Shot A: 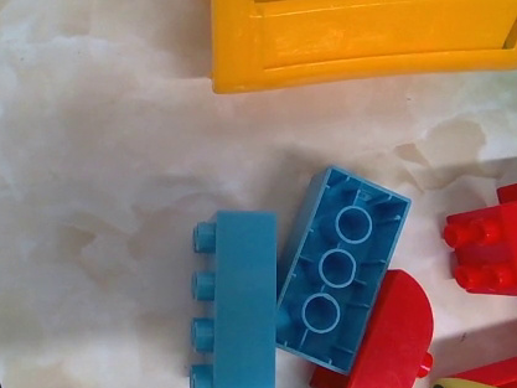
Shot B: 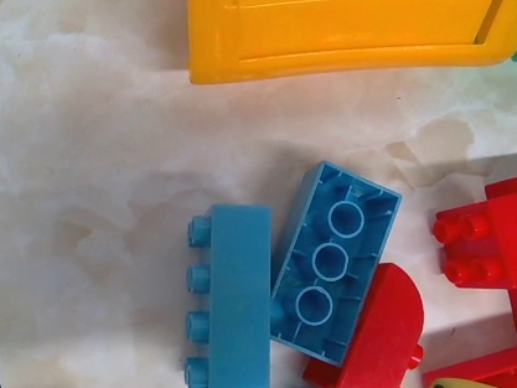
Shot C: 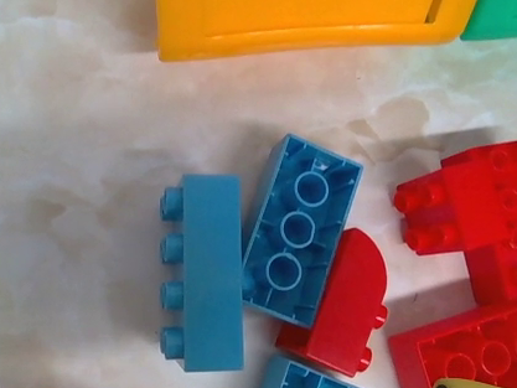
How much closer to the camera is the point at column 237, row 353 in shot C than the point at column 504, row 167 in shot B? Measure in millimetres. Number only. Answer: 66
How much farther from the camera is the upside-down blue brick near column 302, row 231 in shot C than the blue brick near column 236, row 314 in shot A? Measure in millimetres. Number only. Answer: 34
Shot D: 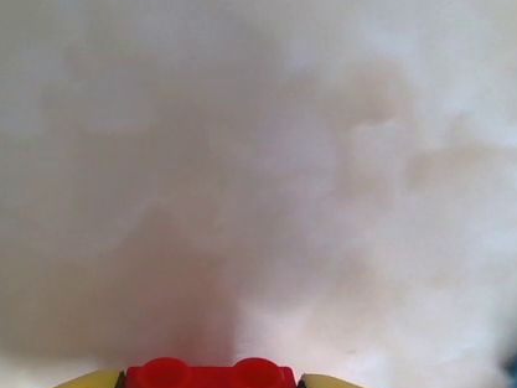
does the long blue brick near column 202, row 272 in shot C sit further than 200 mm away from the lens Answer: No.
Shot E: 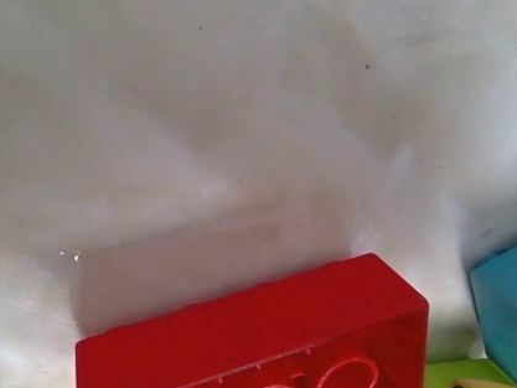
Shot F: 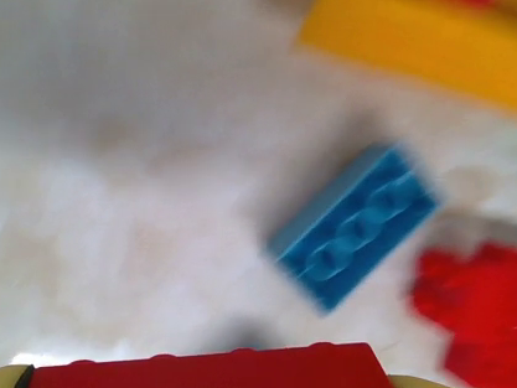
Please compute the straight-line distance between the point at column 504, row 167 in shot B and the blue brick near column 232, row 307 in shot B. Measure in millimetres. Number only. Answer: 138
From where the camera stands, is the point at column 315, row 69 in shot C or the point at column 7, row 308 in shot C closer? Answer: point at column 7, row 308 in shot C
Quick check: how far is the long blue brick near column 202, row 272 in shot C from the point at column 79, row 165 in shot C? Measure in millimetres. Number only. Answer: 67
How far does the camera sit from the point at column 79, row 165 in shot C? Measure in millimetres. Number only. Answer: 180
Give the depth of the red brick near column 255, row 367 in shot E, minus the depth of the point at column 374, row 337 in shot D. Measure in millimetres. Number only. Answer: -34
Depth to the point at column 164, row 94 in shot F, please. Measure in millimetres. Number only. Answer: 186
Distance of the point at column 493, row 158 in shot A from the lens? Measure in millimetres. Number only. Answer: 211
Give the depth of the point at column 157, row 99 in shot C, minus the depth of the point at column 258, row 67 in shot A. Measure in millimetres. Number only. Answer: 32
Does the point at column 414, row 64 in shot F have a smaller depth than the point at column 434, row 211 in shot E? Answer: No.
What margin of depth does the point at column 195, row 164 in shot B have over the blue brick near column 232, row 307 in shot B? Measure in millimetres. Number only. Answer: 38
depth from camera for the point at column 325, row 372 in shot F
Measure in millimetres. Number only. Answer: 87
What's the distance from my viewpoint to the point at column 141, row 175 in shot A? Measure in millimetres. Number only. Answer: 179
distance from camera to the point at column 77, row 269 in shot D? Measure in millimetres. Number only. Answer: 93
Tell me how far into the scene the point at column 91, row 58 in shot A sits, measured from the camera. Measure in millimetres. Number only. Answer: 183
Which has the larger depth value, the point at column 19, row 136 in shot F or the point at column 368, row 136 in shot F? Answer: point at column 368, row 136 in shot F
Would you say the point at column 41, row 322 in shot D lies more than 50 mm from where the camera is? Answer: Yes.
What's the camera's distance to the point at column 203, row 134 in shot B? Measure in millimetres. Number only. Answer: 190
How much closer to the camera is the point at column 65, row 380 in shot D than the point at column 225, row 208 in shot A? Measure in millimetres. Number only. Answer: 85
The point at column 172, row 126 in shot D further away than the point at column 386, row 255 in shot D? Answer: No.
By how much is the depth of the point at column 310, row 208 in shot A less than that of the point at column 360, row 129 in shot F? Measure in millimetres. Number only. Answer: 36
